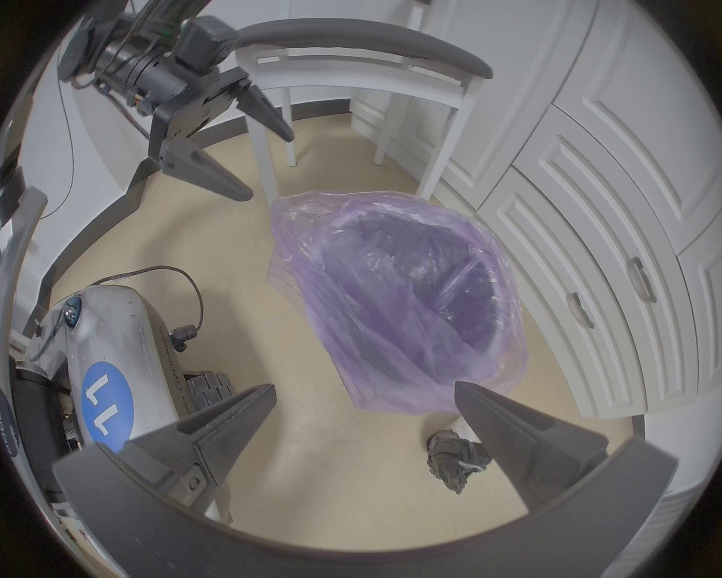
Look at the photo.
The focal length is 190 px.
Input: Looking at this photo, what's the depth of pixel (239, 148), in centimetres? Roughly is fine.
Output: About 68 cm.
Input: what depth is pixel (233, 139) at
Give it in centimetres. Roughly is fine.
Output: I'd say 72 cm.
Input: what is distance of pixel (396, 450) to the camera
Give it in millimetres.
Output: Pixel (396, 450) sits about 312 mm away.
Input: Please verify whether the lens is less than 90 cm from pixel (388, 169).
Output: yep
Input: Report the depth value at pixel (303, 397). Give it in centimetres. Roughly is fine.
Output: Close to 34 cm.
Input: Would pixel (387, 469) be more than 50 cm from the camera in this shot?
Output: nope
